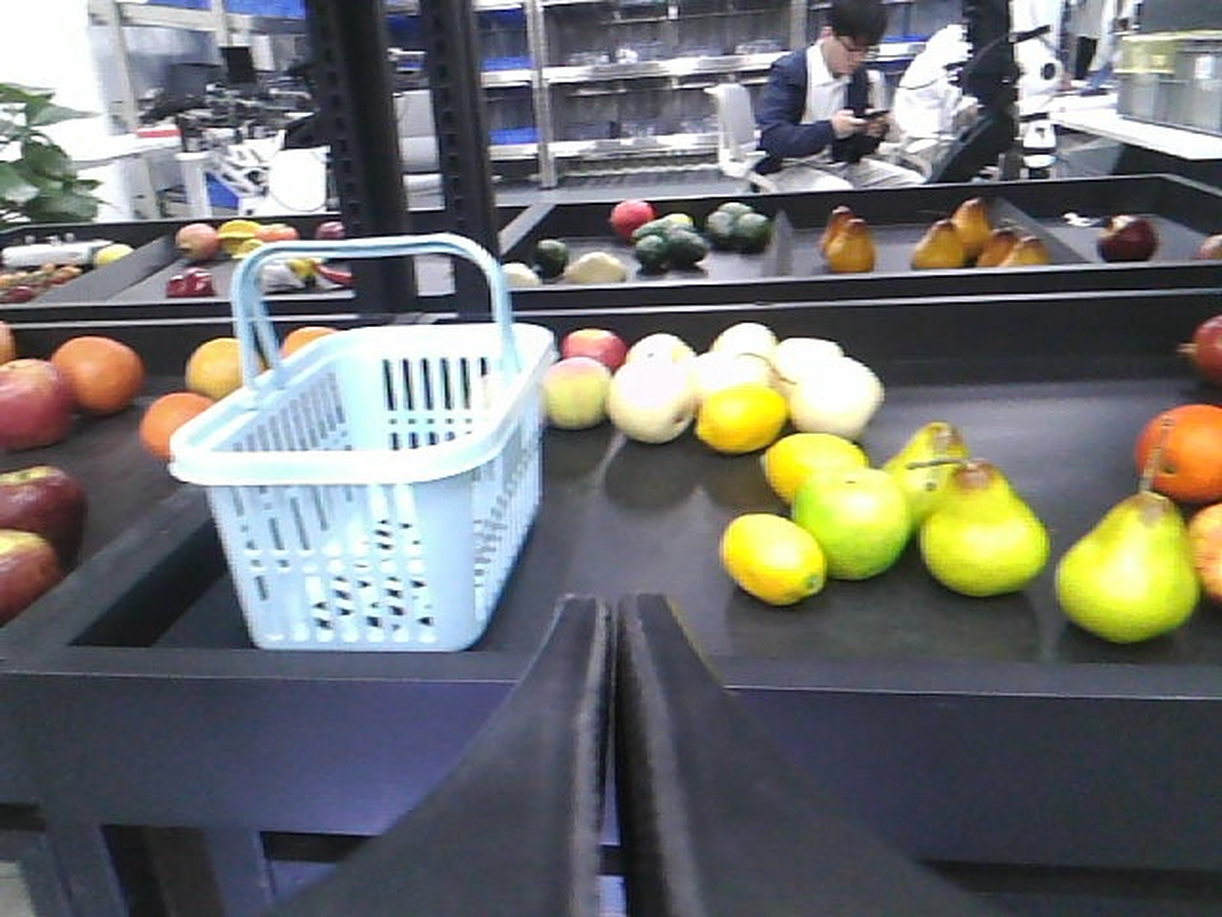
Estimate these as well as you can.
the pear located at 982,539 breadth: 7.4 cm
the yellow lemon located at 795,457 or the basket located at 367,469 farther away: the yellow lemon
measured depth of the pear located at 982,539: 60.2 cm
